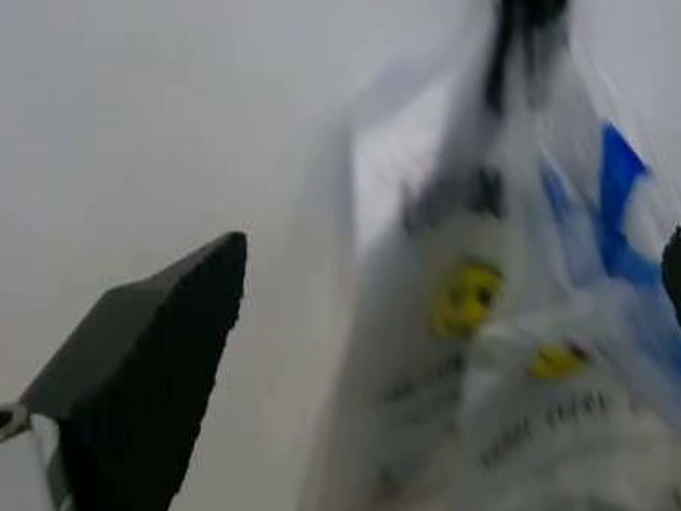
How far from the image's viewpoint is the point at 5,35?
396mm

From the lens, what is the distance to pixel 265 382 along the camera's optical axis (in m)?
0.525

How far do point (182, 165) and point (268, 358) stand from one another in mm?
158

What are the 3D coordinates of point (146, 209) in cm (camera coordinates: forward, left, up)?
(45.2, 15.5, 2.8)

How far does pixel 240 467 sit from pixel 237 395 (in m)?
0.067

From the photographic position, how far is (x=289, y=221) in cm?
47.4

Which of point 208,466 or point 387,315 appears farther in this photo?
point 208,466

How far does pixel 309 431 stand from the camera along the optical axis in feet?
1.809

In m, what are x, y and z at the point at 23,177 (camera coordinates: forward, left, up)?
(0.430, 0.236, 0.044)

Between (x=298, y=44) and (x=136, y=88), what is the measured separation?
124 mm

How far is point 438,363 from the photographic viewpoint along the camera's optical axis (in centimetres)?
50.1

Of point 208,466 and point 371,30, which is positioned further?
point 208,466

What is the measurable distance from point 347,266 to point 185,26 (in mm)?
201

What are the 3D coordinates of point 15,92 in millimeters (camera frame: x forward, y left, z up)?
(410, 231, 88)

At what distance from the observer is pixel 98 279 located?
46.5 cm

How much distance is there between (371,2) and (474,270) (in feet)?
0.668

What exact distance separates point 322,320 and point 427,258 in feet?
0.409

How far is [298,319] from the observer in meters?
0.507

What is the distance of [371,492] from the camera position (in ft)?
1.587

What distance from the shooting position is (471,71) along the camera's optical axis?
16.07 inches
